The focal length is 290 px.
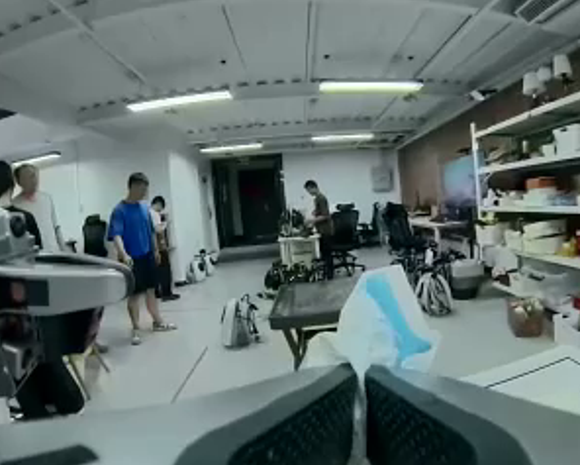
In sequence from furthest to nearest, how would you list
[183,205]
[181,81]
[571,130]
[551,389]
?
[183,205], [181,81], [571,130], [551,389]

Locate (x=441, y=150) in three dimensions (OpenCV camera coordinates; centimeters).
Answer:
(277.0, -156.1, 489.7)

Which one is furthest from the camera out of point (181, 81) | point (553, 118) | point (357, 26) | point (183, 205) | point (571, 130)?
point (183, 205)

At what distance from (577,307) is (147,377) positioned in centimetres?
354.8

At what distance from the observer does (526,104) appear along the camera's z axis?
8.480 ft

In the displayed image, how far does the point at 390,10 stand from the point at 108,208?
552.7cm

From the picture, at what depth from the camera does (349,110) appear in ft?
16.573

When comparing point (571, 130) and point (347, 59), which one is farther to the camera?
point (347, 59)

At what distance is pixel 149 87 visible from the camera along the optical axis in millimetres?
3506

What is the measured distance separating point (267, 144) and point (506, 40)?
4.368 metres

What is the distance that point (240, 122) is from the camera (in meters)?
5.515

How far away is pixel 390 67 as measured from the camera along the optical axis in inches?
132.28

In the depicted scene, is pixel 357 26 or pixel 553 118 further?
pixel 357 26

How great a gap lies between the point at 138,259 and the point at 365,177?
4.238 m

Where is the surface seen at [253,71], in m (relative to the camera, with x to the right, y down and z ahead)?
(-0.515, -1.984, 3.505)

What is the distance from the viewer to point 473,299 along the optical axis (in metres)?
2.845

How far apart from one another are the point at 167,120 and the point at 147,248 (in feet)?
9.135

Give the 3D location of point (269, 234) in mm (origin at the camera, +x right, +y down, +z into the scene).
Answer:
(-418, 39, 6070)

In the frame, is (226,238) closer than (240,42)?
No

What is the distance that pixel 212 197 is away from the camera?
6177mm

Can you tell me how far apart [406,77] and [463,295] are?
9.936 feet

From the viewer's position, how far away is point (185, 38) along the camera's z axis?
265.2 centimetres

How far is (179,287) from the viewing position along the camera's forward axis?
534.2cm
